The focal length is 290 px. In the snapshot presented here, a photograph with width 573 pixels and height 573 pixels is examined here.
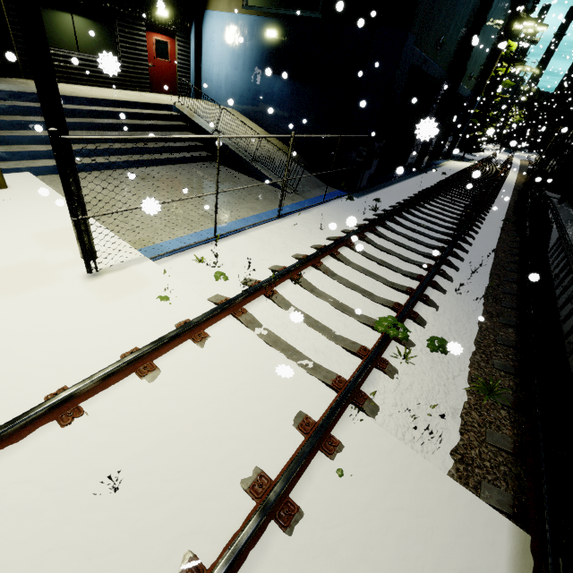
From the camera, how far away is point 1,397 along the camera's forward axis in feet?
9.21

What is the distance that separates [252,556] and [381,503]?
4.05 feet

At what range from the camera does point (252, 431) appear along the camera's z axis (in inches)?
118

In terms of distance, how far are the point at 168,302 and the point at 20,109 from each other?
845cm

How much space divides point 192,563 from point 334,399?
6.59 feet

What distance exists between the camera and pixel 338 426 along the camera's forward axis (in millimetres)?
3219

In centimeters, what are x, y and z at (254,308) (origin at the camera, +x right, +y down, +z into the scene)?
(-51, 35, 461)

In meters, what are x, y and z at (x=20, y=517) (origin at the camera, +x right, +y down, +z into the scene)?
(-2.00, 1.74, 2.15)

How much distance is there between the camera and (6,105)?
772 centimetres

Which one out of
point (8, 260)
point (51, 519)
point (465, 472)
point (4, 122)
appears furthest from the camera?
point (4, 122)

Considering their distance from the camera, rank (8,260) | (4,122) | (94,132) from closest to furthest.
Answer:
1. (8,260)
2. (4,122)
3. (94,132)

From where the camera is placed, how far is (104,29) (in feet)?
36.3

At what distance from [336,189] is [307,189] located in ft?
4.81

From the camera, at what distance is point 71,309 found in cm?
386

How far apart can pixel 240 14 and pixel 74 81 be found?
287 inches

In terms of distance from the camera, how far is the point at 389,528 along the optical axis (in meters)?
2.52

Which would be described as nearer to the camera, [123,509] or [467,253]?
[123,509]

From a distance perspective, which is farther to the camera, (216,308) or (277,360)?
(216,308)

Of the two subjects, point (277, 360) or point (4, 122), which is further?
point (4, 122)

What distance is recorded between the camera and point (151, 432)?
2.80m

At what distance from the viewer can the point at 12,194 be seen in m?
6.10

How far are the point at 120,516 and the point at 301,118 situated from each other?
13657 mm

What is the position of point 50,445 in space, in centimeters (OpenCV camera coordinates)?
(-211, 142, 256)
